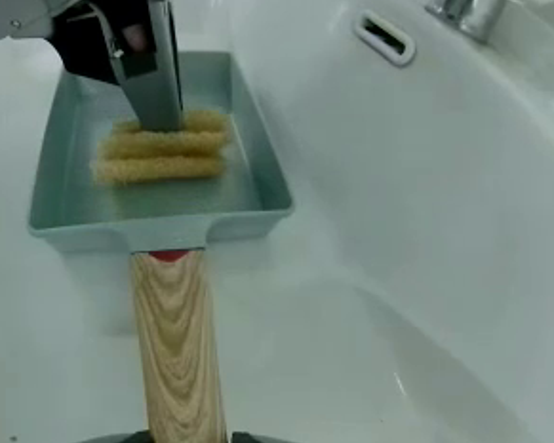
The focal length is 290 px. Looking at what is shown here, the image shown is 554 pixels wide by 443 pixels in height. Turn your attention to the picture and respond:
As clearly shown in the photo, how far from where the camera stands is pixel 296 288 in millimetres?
184

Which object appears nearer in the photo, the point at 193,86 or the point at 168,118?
the point at 168,118

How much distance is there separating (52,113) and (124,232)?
0.14 meters

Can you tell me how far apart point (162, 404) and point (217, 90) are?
0.28 meters

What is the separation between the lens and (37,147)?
0.20m

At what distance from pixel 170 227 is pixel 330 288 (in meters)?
0.11

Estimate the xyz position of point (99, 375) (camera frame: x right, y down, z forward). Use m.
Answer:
(-0.093, 0.082, 0.120)

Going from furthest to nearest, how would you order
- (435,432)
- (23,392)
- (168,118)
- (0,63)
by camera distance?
(0,63), (168,118), (435,432), (23,392)

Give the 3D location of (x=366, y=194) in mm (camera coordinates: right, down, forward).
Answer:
(57, -18, 193)

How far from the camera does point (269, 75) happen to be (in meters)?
0.27

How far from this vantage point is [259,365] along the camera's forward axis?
14.9 cm

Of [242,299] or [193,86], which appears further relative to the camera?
[193,86]

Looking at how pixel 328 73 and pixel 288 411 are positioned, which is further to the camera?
pixel 328 73

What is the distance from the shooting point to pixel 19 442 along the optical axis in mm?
82

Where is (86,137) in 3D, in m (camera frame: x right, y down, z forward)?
(-0.155, -0.080, 0.215)

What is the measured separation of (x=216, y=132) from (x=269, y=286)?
0.368 feet

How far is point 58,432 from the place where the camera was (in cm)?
9.4

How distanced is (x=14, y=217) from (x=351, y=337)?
9.79 inches

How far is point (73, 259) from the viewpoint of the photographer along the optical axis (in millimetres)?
153

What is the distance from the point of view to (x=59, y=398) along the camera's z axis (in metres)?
0.10

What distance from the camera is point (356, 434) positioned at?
137 mm

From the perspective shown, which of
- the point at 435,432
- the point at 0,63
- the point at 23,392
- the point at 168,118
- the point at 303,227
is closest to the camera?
the point at 23,392

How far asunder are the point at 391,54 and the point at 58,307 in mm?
251
